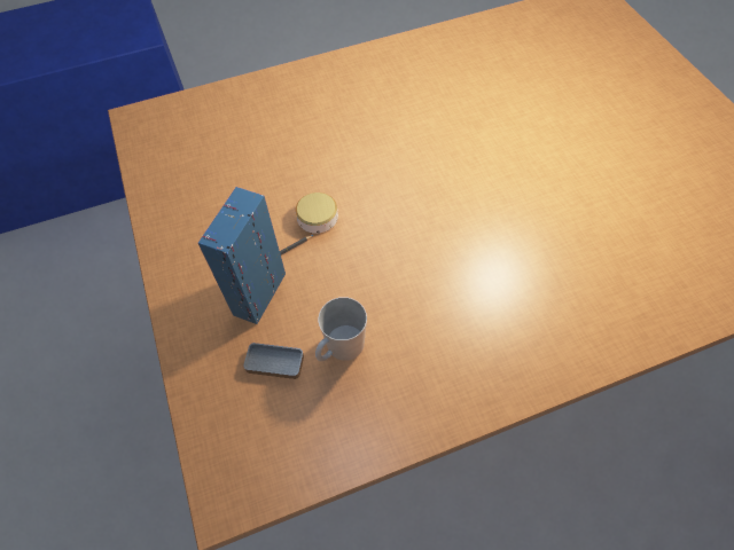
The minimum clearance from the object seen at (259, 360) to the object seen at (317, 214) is 0.257 m.
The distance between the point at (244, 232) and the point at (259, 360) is 0.255 m.
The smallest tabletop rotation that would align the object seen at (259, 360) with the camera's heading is 80°.
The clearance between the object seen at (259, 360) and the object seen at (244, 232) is 0.044 m.
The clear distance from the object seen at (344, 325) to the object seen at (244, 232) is 0.127 m.
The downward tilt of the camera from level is 59°.
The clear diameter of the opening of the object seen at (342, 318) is 0.079 m.
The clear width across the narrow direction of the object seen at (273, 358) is 0.047 m.
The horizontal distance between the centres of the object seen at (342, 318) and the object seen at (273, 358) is 0.130 m.
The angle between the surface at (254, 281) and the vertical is 0°.
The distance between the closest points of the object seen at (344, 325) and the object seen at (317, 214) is 0.212 m.
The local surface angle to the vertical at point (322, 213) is 89°.
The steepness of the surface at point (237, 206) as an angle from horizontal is 0°.
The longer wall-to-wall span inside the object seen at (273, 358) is 0.093 m.
